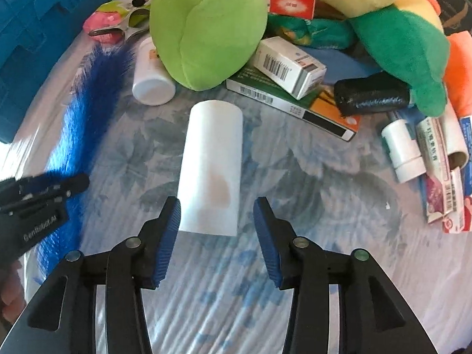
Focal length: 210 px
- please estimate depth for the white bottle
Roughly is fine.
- ~17 centimetres
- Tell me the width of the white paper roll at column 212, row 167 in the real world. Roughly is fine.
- ~4 centimetres
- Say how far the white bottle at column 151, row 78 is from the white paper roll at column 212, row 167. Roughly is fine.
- ~10 centimetres
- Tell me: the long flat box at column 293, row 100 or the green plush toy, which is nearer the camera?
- The green plush toy
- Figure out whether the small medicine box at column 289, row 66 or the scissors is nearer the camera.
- The small medicine box
